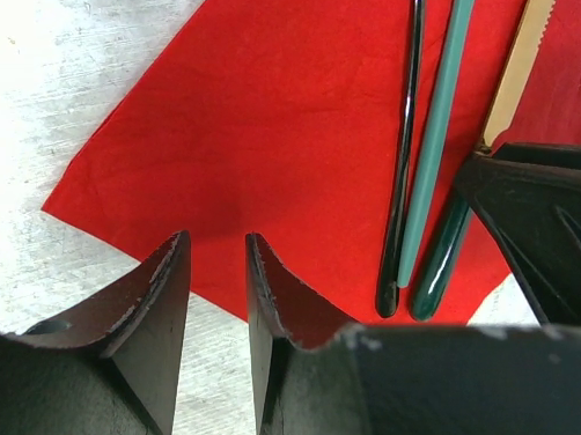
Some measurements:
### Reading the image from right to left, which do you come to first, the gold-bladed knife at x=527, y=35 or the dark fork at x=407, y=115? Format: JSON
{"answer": "the gold-bladed knife"}

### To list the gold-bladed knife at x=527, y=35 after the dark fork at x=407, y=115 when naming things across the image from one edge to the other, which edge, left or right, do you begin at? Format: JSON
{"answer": "left"}

